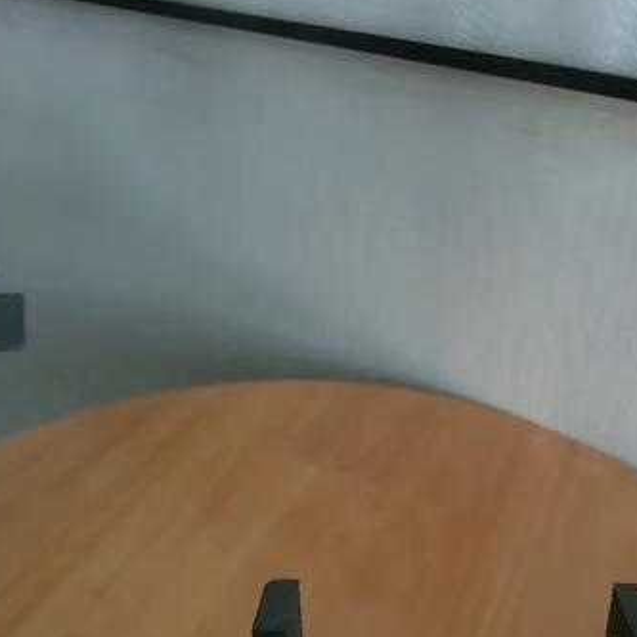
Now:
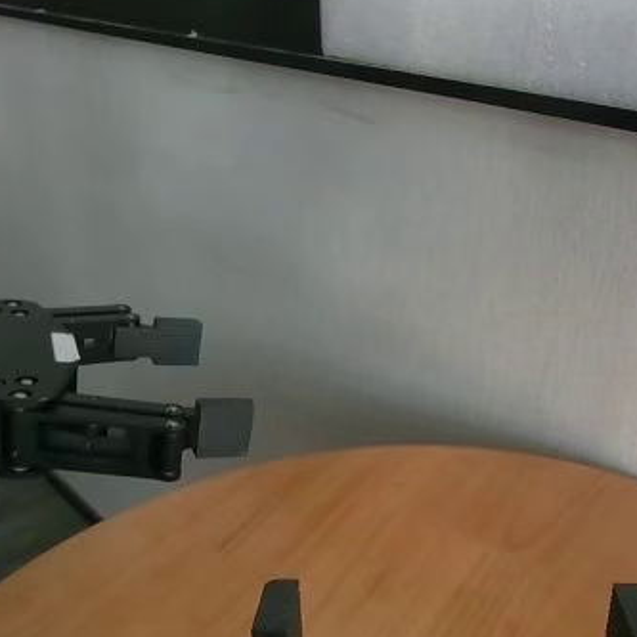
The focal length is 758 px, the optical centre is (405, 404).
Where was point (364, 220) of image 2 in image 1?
[200, 164]
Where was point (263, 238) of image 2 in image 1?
[105, 186]
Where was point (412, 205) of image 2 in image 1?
[243, 146]
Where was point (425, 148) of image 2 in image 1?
[250, 87]
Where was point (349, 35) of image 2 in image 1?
out of view
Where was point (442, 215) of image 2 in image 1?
[273, 154]
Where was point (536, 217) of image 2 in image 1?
[357, 152]
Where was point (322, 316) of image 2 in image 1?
[170, 264]
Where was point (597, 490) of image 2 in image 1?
[429, 412]
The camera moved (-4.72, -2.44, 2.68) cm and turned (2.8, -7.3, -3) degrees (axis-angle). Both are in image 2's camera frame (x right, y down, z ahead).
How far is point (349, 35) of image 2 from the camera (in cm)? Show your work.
Match in image 1: out of view, so can't triangulate
Estimated depth ≈ 54.8 cm
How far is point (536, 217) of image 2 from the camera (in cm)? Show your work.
Match in image 1: (357, 152)
Lens distortion: small
Corrected for the turn = (357, 152) rotated by (-2.8, 7.3, 3) degrees = (466, 193)
Disparity in x = 466 - 536 = -70 px
Pixels from centre = 466 - 405 = 61 px
Depth = (focal length * move right - pixels from centre * move ahead) / disparity = (758 * (-4.72) - 61 * 2.68) / (-70) = (-3577.76 - 163.48) / (-70) = -3741.24 / (-70) = 53.4 cm
